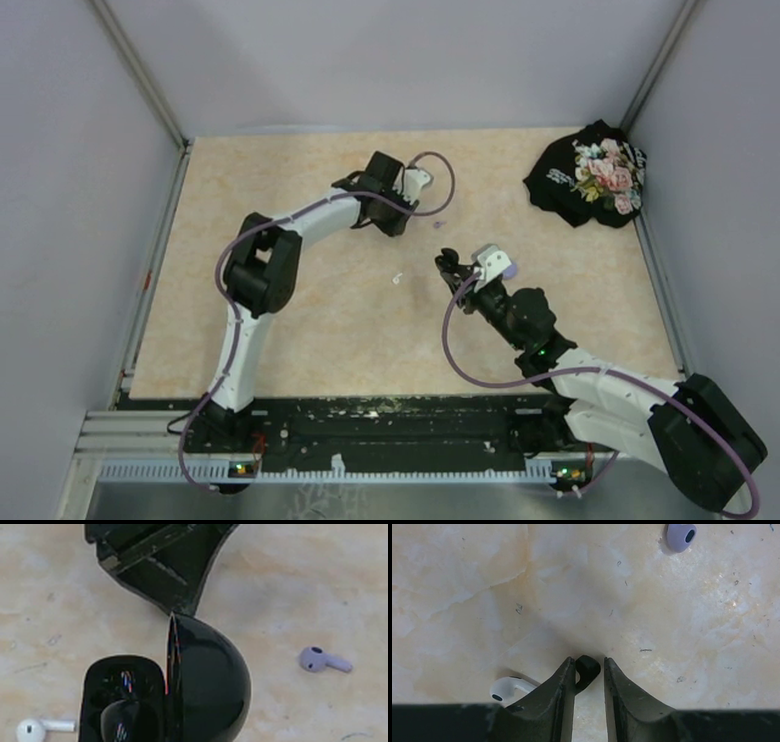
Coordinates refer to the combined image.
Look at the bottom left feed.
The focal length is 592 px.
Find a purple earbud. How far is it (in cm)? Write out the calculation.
Position in the image: (324, 661)
Opposite edges: (298, 659), (345, 659)
Apparent size = 345 − 298 = 47 px
Real size ≈ 2.9 cm
Depth = focal length × real size / apparent size = 592 × 2.9 / 47 = 36.5 cm
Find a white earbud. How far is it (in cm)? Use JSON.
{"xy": [36, 732], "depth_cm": 31.3}
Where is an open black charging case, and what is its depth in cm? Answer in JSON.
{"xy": [122, 711], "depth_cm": 12.7}
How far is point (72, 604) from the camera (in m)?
0.386
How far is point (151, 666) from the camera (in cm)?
14.9
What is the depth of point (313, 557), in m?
0.425
